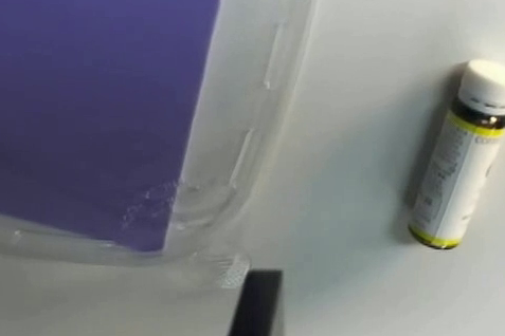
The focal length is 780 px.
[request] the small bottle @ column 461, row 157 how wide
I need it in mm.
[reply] About 25 millimetres across.
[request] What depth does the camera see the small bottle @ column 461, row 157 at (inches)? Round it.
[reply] The small bottle @ column 461, row 157 sits about 12 inches away.
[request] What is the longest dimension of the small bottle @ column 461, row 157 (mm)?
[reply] That's around 83 millimetres.
